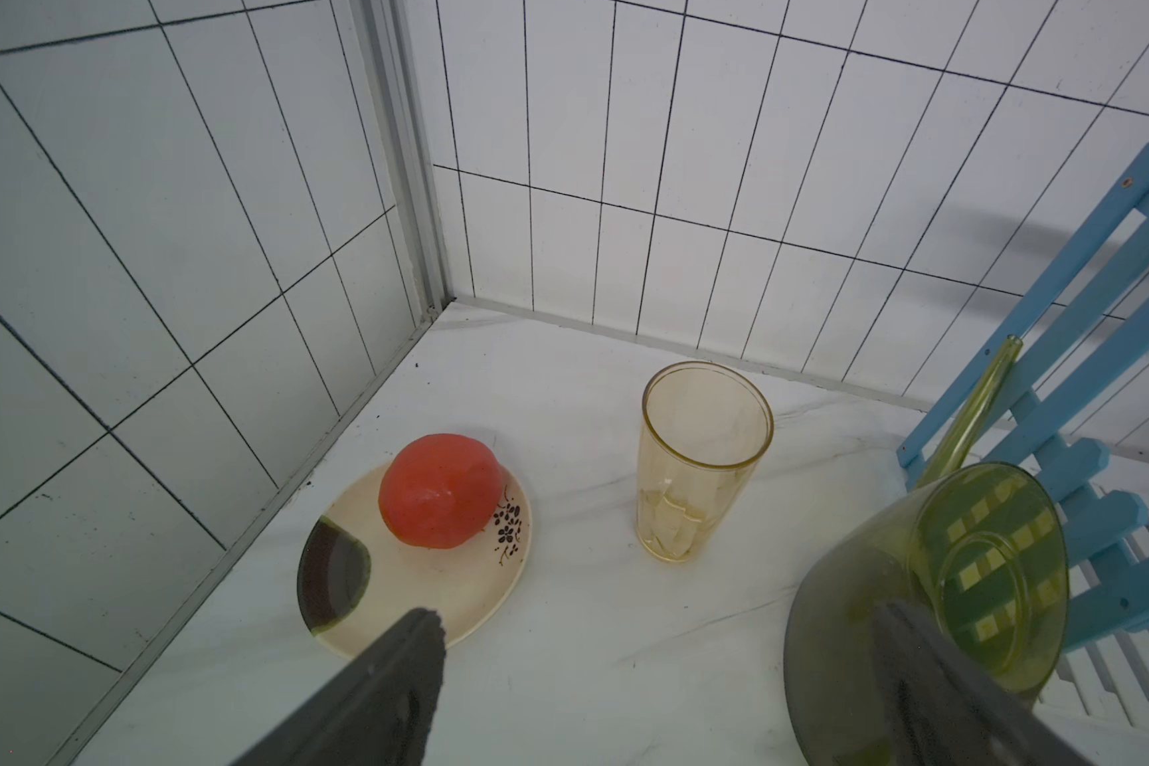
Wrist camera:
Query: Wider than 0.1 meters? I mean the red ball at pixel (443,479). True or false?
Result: false
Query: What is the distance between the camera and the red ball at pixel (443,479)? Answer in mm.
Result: 298
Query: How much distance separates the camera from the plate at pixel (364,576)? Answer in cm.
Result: 30.9
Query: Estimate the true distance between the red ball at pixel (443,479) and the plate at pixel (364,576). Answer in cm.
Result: 9.0
